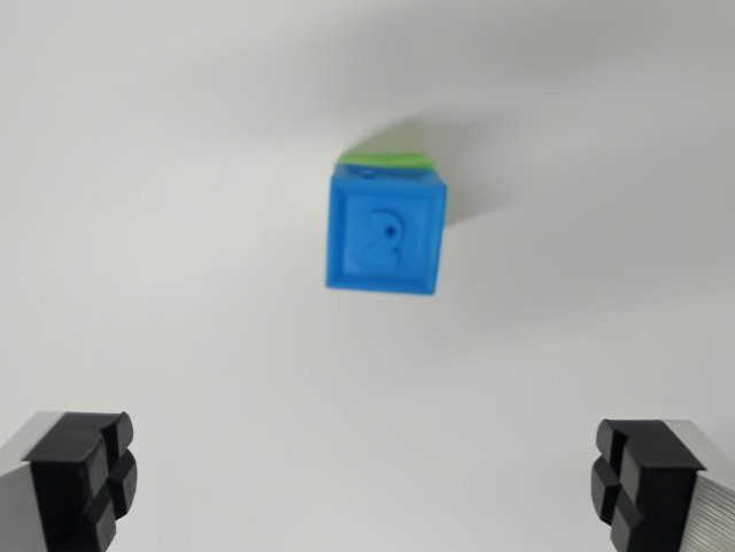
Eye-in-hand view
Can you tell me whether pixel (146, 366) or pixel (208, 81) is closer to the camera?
pixel (208, 81)

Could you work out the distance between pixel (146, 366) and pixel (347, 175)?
23 centimetres

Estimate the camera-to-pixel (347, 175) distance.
28 centimetres

